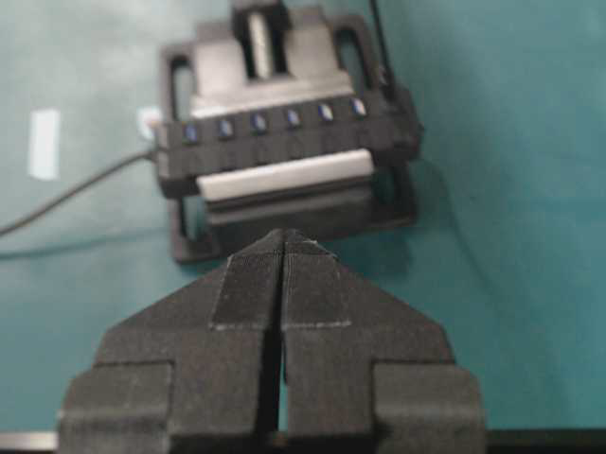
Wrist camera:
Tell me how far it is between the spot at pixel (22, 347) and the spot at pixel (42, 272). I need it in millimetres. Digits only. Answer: 49
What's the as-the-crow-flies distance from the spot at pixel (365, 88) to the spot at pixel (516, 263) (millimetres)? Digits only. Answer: 167
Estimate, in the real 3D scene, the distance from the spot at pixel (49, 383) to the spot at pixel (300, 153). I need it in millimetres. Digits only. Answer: 199
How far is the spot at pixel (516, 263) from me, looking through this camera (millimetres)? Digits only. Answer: 379
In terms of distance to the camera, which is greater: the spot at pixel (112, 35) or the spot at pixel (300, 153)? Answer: spot at pixel (112, 35)
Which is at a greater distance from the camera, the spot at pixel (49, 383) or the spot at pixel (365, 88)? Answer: spot at pixel (365, 88)
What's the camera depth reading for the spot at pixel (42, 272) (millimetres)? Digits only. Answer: 392
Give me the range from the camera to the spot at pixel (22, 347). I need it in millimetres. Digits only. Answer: 371
